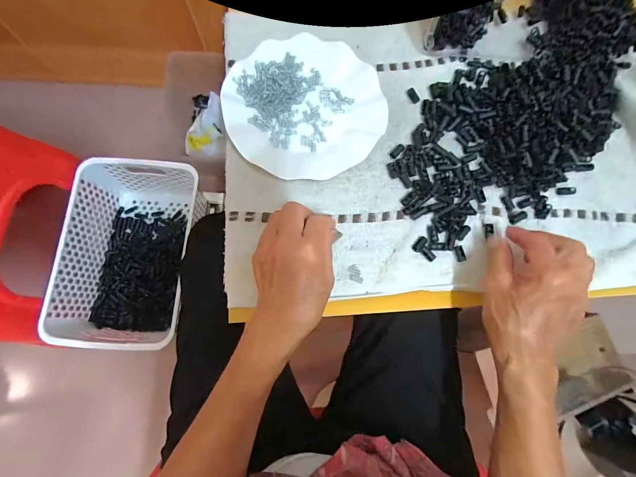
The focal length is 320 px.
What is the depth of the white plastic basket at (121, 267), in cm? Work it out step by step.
Edge pixels: (148, 160), (101, 349)
Real size ~ 35.4 cm
Apparent size = sqrt((148 - 101)**2 + (349 - 160)**2) = 195 px
Distance = focal length * real size / apparent size = 320 * 35.4 / 195 = 58.1 cm
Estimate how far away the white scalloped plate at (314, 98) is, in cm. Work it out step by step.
Edge pixels: (221, 106), (388, 106)
Real size ~ 19.8 cm
Apparent size = 388 - 221 = 167 px
Distance = focal length * real size / apparent size = 320 * 19.8 / 167 = 37.9 cm
